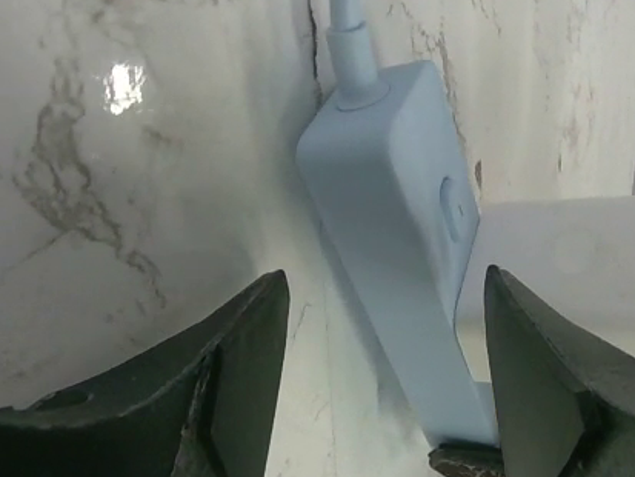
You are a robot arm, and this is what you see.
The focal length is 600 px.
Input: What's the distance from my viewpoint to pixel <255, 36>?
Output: Close to 14 cm.
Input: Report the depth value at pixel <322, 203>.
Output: 16 cm or so.
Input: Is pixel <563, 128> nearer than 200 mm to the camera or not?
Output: nope
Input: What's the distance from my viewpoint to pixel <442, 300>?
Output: Approximately 16 cm.
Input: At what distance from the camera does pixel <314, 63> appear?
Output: Close to 16 cm.
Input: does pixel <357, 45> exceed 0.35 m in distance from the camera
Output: nope
